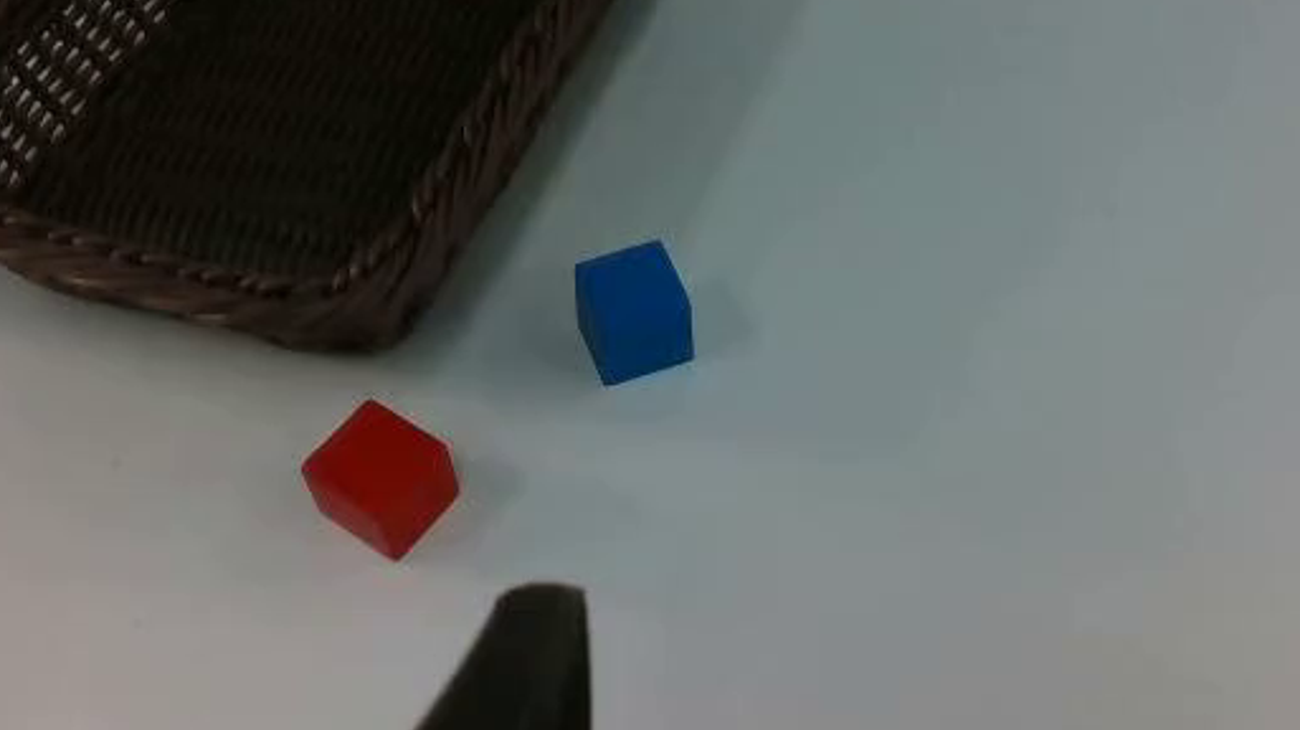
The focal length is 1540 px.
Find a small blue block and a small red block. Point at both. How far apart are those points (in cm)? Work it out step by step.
Small blue block: pixel (632, 292), depth ≈ 46.6 cm
Small red block: pixel (383, 480), depth ≈ 43.0 cm
Difference in the image plane ≈ 8.6 cm
Depth difference = 46.6 - 43.0 = 3.6 cm
Distance = sqrt(difference in the image plane^2 + depth difference^2) = sqrt(8.6^2 + 3.6^2) = 9.3 cm
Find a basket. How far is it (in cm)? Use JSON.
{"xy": [254, 77], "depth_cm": 56.3}
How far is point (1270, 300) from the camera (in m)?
0.49
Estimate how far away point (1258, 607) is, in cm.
42.3
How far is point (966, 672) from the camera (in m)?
0.41
